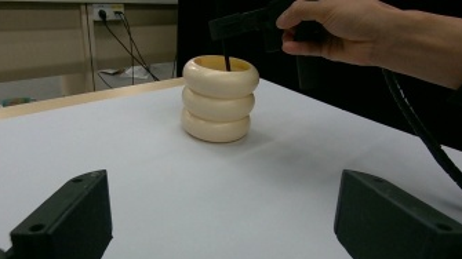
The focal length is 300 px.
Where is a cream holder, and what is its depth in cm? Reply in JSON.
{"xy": [217, 92], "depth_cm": 37.2}
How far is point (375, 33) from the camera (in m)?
0.291
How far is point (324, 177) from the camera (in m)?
0.375
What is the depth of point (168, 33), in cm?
180.6
